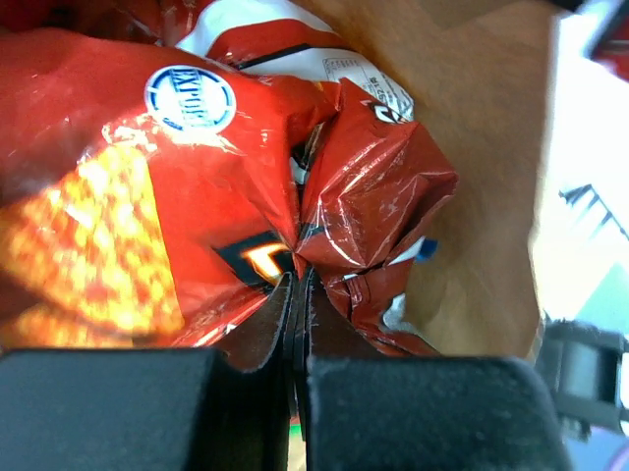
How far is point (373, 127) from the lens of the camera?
0.509 ft

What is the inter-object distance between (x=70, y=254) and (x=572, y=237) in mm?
556

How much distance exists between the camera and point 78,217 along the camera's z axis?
0.148 m

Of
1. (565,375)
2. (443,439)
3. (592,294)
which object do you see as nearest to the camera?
(443,439)

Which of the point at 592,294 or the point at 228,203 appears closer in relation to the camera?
the point at 228,203

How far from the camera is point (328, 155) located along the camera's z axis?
14.9cm

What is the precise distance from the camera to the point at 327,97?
166mm

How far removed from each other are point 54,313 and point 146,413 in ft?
0.494

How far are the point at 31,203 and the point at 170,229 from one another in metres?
0.054

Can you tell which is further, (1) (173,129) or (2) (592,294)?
(2) (592,294)

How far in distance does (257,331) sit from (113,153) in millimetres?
98

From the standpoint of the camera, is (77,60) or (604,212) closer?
(77,60)

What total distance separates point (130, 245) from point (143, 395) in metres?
0.130

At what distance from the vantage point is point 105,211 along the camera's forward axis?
0.486 feet

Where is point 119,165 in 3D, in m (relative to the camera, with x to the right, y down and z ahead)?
(-0.077, -0.028, 0.146)

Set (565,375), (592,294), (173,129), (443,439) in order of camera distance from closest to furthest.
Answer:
(443,439) → (173,129) → (565,375) → (592,294)

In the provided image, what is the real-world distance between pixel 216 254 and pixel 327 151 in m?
0.061

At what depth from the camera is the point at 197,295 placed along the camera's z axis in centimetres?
15.7

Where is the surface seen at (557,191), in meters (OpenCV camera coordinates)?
(0.325, -0.064, 0.520)

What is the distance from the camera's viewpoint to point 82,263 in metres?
0.150

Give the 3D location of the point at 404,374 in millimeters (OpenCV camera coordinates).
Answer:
(8, 13, 37)

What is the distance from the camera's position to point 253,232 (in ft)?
0.509

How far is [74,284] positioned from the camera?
0.151 metres
